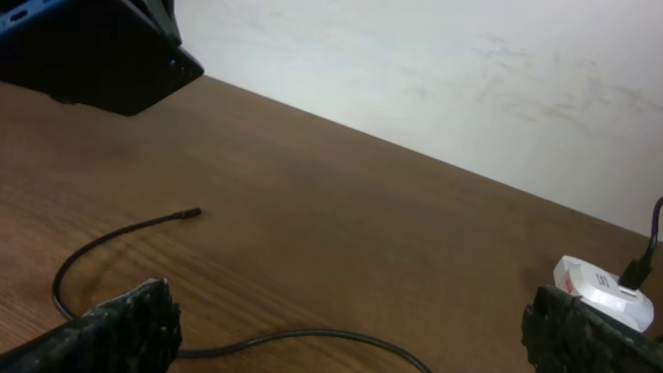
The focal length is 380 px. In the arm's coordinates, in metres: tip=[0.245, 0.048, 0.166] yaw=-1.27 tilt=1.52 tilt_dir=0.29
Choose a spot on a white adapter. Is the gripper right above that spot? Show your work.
White adapter: pixel (583, 279)
Going straight down, the gripper lands: below the image
Error right in the image ~ 0.236 m
Error up in the image ~ 0.181 m
Image right, in the arm's axes = (cos(yaw), sin(yaw)) = (cos(-1.27), sin(-1.27)) = (0.296, -0.955)
Image up, in the arm's axes = (-sin(yaw), cos(yaw)) = (0.955, 0.296)
Move = error right * image right + error up * image up = 0.236 * (0.296, -0.955) + 0.181 * (0.955, 0.296) = (0.243, -0.172) m
New position = tip + move = (0.245, 0.048) + (0.243, -0.172) = (0.488, -0.124) m
Length of the move = sqrt(0.243**2 + (-0.172)**2) = 0.298 m
Lined up (within 0.02 m)? 0.298 >= 0.02, so no
